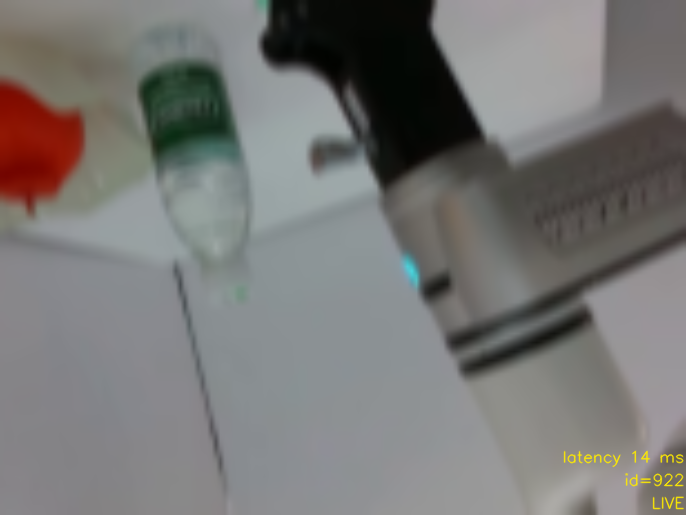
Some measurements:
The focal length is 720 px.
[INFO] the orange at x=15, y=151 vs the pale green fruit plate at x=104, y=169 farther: the pale green fruit plate
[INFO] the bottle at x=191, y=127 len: 7 in
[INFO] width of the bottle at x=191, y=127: 2 in
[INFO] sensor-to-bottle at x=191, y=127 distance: 18 in
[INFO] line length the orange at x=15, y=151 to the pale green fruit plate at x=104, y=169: 3 in
